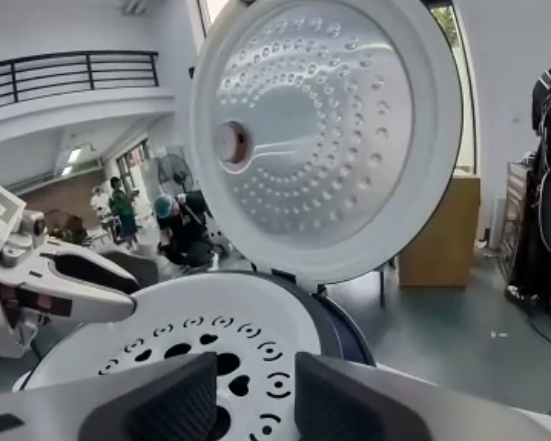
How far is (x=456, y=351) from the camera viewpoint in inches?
39.40

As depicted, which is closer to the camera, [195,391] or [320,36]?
[195,391]

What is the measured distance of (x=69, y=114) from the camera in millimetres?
2898

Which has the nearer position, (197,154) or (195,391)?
(195,391)

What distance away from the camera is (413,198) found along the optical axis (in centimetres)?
13.0

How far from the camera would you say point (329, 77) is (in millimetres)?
153

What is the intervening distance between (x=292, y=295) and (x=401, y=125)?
0.137 meters

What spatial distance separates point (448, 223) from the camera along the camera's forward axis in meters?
1.417

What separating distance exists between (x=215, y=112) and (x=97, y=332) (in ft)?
0.837

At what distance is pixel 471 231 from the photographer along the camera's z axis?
136.1 centimetres

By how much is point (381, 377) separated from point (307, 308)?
8.3 cm

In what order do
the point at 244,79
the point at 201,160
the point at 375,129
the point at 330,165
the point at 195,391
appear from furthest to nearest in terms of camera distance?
the point at 201,160
the point at 244,79
the point at 330,165
the point at 375,129
the point at 195,391

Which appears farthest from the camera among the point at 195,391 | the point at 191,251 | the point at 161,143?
the point at 161,143

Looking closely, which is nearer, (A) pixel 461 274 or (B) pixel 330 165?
(B) pixel 330 165

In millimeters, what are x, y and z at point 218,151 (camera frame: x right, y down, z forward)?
(-61, -77, 247)

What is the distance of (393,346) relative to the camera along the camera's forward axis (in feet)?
3.757

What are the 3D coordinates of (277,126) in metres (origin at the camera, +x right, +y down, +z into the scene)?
(0.002, -0.081, 0.196)

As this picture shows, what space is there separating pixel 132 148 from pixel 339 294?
5.373 metres

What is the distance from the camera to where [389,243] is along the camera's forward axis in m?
0.144

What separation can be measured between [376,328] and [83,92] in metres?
5.154

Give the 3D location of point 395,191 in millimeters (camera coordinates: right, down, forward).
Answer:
(77, -19, 141)

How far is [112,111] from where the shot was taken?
3.443m

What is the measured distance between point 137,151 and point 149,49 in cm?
220.4
